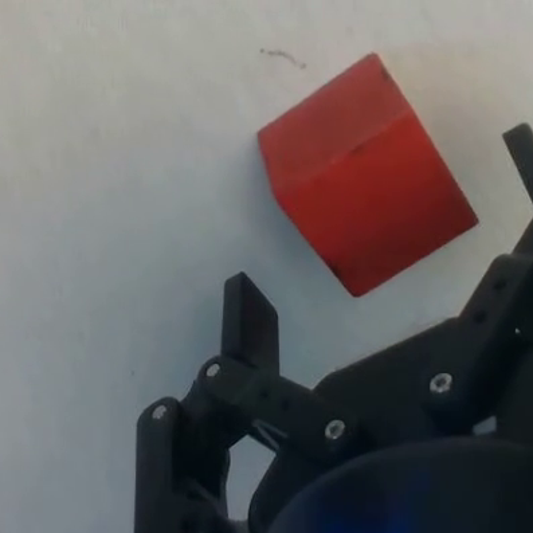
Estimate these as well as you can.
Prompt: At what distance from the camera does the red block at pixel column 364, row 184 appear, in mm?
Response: about 247 mm

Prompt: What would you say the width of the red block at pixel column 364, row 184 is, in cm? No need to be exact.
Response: about 5 cm

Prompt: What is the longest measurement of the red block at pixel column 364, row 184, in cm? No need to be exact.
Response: about 7 cm

